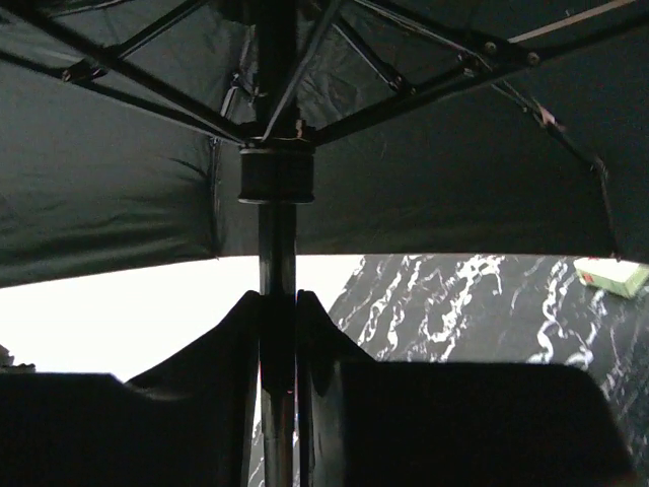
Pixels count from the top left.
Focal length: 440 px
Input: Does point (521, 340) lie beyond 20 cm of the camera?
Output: Yep
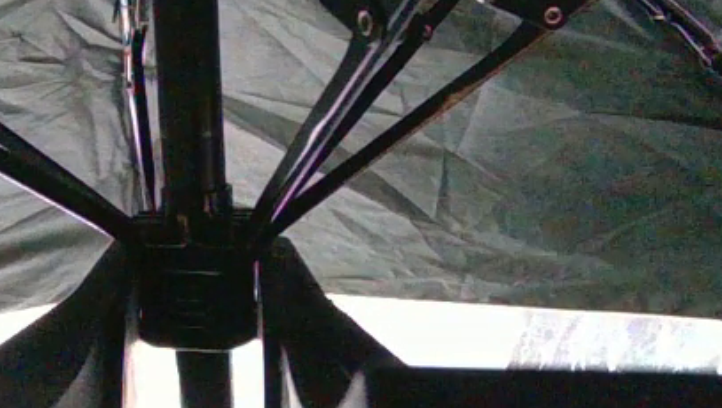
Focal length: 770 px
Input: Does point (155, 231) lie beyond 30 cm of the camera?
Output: Nope
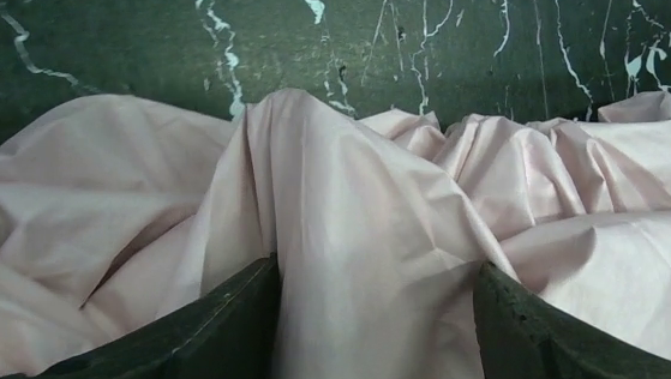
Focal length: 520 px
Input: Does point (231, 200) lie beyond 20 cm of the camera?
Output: Nope
